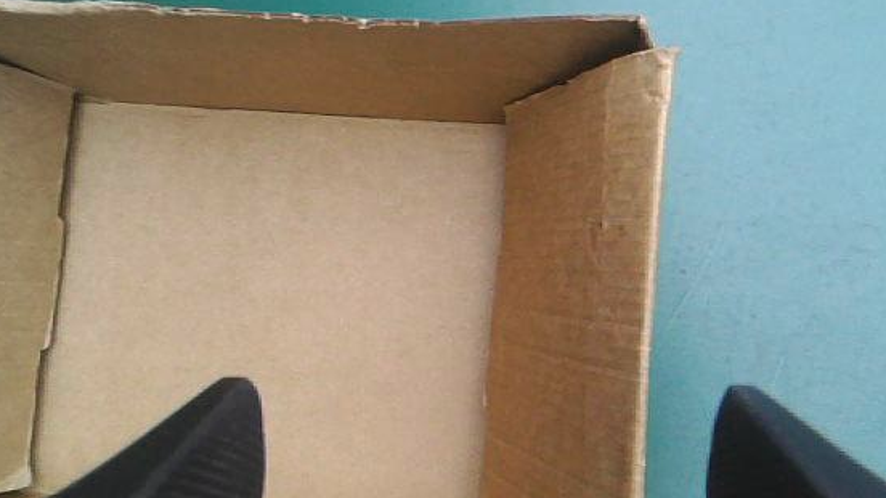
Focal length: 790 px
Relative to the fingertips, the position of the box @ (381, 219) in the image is higher.
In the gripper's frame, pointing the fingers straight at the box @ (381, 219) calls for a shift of 4.3 cm to the left and 4.1 cm down.
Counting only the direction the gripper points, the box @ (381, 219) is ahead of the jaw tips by 21.2 cm.
